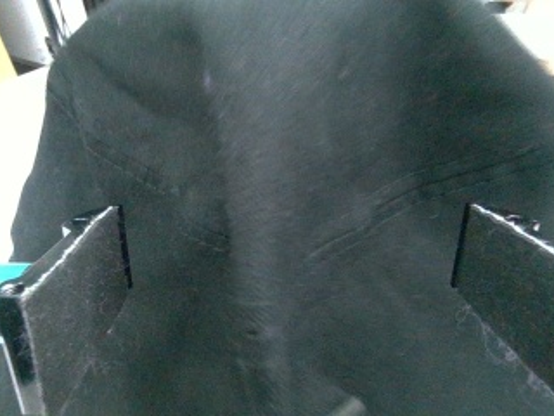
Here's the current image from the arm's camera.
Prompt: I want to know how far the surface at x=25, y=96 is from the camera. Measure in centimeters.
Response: 41.4

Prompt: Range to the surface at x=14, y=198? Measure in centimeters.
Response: 27.3

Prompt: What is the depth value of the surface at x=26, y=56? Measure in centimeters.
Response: 192.0

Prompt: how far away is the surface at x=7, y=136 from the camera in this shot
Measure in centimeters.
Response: 34.4

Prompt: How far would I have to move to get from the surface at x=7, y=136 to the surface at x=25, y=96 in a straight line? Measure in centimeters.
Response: 9.7

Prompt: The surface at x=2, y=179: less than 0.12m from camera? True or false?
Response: false

